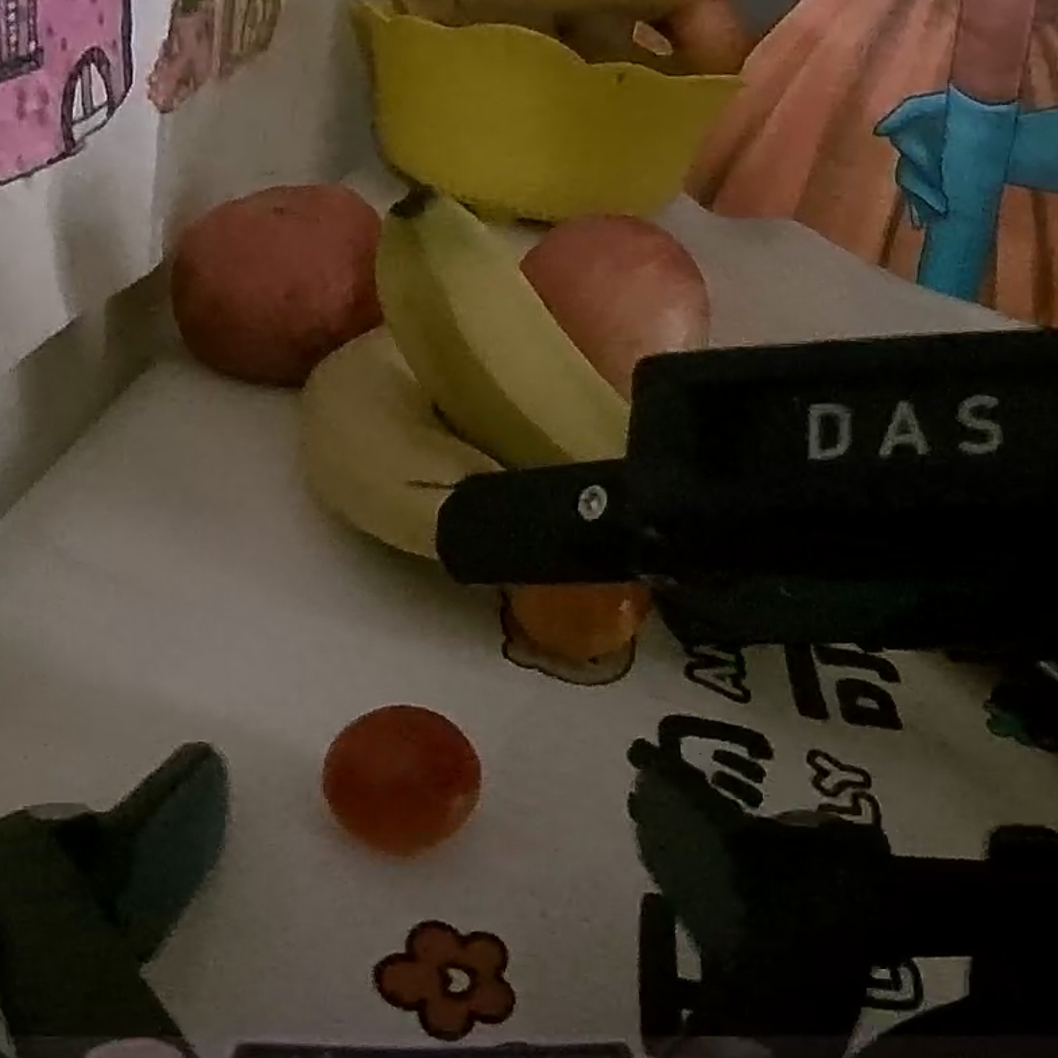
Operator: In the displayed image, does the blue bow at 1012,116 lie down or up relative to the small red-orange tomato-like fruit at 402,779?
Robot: Up.
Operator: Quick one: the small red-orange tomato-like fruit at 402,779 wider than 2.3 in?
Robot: No.
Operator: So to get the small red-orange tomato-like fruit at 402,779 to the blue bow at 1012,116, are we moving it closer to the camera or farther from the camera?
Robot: Farther.
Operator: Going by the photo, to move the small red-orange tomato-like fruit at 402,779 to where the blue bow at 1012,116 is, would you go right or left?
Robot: Right.
